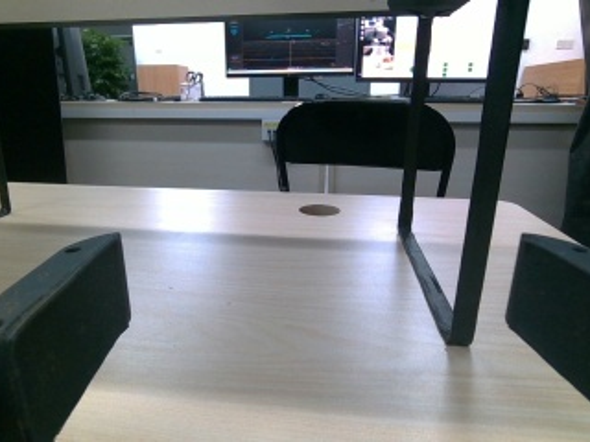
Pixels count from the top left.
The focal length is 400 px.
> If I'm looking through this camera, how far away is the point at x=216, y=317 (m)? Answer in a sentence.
The point at x=216, y=317 lies at roughly 0.262 m from the camera.
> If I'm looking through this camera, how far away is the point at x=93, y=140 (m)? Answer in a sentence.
The point at x=93, y=140 lies at roughly 1.668 m from the camera.
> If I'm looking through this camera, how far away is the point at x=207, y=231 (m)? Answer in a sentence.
The point at x=207, y=231 lies at roughly 0.437 m from the camera.
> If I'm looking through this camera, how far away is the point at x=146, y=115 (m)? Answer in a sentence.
The point at x=146, y=115 lies at roughly 1.610 m from the camera.
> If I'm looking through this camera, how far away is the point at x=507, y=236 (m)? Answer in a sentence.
The point at x=507, y=236 lies at roughly 0.443 m from the camera.
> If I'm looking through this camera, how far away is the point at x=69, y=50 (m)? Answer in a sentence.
The point at x=69, y=50 lies at roughly 1.999 m from the camera.
